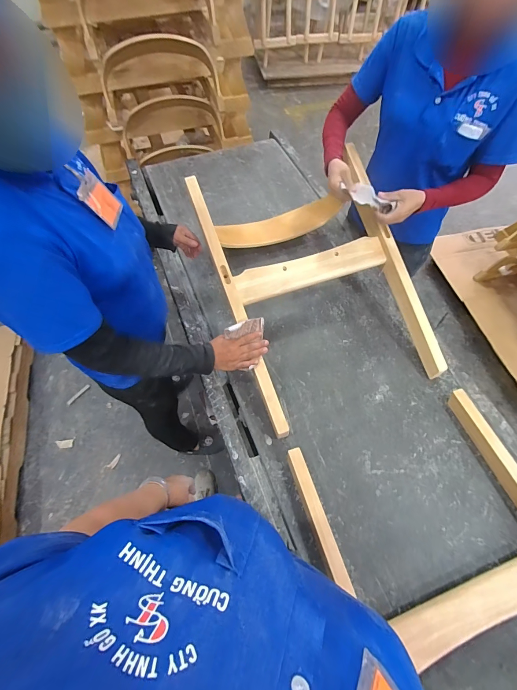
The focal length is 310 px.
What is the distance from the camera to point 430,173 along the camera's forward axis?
2.764 ft

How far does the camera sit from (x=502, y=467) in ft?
2.463

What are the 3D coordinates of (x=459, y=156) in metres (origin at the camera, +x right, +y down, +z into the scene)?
(0.517, -0.483, 0.799)

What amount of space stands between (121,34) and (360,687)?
2.223m

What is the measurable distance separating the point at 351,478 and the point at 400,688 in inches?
21.61

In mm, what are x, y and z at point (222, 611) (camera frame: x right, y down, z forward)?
(-25, 181, 212)

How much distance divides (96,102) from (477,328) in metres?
2.249

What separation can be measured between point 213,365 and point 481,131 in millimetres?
831

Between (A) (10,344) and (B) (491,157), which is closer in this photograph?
(B) (491,157)

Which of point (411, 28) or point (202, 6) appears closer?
point (411, 28)

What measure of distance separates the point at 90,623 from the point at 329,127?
110.2 centimetres

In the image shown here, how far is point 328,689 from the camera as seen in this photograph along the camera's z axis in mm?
199

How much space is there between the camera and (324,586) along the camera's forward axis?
11.43 inches

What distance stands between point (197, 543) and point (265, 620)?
73 mm

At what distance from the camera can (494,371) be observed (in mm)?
1627

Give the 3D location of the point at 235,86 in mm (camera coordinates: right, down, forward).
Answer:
(-119, -1329, 1599)

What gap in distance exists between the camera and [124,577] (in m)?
0.213

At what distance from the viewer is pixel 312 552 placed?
0.685 metres

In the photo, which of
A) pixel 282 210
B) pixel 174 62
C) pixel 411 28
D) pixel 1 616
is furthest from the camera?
pixel 174 62

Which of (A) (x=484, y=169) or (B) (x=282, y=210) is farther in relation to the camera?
(B) (x=282, y=210)

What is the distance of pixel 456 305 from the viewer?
1768 millimetres

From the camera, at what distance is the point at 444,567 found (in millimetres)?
676

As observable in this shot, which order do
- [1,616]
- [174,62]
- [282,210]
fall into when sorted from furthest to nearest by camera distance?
[174,62] → [282,210] → [1,616]
